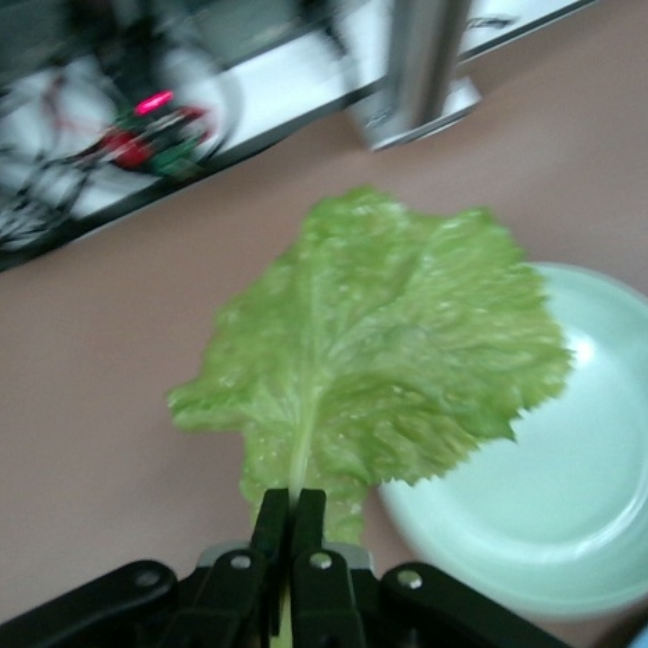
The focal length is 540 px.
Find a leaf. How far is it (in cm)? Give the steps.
Position in the image: (378, 346)
Edge pixels: (241, 479), (508, 234)
Size in pixels = √((508 - 241)² + (479 - 234)²) = 362 px
Physical size ≈ 12.3 cm
Depth = focal length × physical size / size in pixels = 540 × 12.3 / 362 = 18.3 cm
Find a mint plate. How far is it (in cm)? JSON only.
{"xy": [627, 542], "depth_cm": 30.1}
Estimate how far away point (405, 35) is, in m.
0.297
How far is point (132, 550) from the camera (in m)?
0.325
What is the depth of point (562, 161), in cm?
37.2
